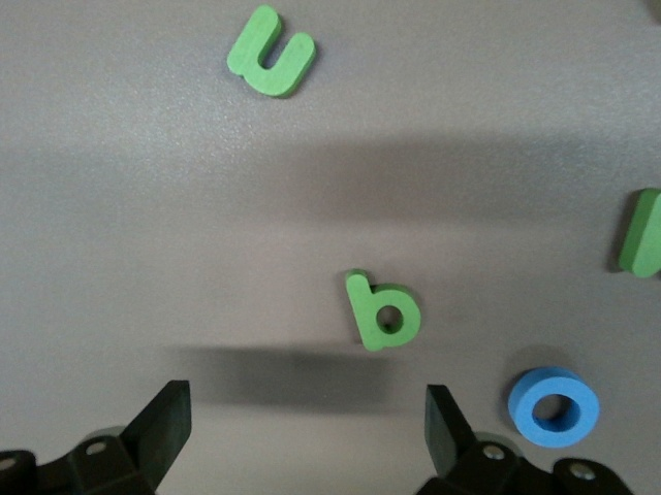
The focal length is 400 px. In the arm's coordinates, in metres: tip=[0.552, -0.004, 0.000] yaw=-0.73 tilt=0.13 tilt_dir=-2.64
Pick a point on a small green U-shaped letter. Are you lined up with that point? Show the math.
Small green U-shaped letter: at (276, 81)
Where the gripper would land: (310, 393)
Error right in the image ≈ -0.006 m
Error up in the image ≈ 0.124 m
Image right, in the arm's axes = (cos(yaw), sin(yaw)) = (cos(-0.73), sin(-0.73)) = (0.745, -0.667)
Image up, in the arm's axes = (-sin(yaw), cos(yaw)) = (0.667, 0.745)
Move = error right × image right + error up × image up = -0.006 × (0.745, -0.667) + 0.124 × (0.667, 0.745) = (0.078, 0.096) m
Target = tip + move = (0.552, -0.004) + (0.078, 0.096) = (0.630, 0.092) m
Distance to move = √(0.078² + 0.096²) = 0.124 m
Lined up (within 0.02 m)? 0.124 ≥ 0.02, so no
